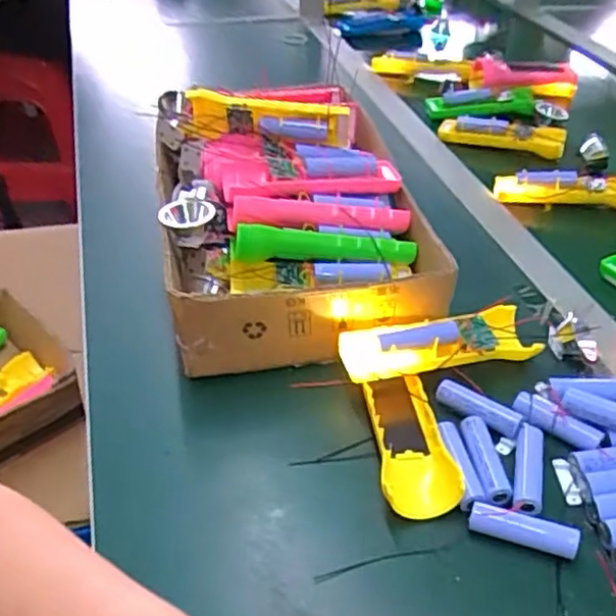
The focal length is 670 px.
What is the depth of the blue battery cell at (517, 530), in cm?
41.1
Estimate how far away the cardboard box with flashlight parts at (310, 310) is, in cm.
62.5
